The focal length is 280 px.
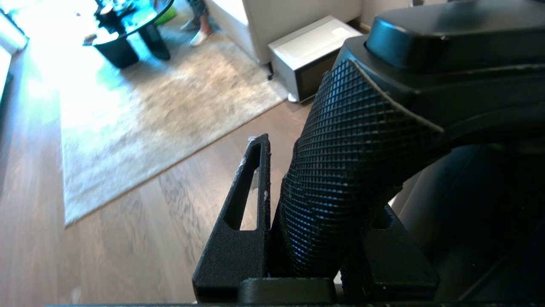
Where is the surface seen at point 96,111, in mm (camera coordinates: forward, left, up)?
(2203, 1412, 354)

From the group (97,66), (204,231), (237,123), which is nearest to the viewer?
(204,231)

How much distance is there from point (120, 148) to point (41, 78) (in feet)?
5.72

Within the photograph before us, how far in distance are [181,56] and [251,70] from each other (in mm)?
758

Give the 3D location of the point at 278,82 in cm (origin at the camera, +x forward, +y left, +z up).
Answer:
(198.4, -4.7, 53.3)

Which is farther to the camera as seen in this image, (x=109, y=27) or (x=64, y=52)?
(x=64, y=52)

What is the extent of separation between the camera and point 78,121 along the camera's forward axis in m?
2.18

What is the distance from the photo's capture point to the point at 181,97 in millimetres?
2103

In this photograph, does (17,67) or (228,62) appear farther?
(17,67)

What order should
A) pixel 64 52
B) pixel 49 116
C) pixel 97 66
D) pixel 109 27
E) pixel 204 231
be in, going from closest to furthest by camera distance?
pixel 204 231 → pixel 109 27 → pixel 49 116 → pixel 97 66 → pixel 64 52

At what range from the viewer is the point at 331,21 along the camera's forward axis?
183.8cm

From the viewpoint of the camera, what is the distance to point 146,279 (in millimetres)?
1313

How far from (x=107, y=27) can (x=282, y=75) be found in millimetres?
1417

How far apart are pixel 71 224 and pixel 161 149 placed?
26.19 inches

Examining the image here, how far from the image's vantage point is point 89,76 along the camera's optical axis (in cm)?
256.1

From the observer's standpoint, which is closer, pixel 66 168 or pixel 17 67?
pixel 66 168

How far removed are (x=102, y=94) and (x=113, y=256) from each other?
152.3cm

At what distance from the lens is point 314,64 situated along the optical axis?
1628mm

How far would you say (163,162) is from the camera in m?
1.73

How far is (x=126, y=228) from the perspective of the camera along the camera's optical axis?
1.50m

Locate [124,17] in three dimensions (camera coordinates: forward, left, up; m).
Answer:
(2.166, 1.169, 1.097)

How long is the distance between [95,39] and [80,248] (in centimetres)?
149.5

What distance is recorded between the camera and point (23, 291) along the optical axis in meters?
1.42
